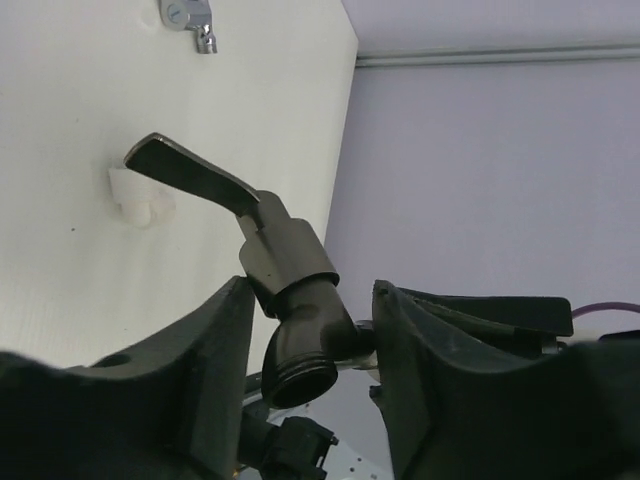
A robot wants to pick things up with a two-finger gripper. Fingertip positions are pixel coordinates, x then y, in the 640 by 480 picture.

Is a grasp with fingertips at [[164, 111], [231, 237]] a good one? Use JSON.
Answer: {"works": false, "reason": "misses"}

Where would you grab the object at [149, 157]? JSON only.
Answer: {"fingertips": [[119, 209], [146, 122]]}

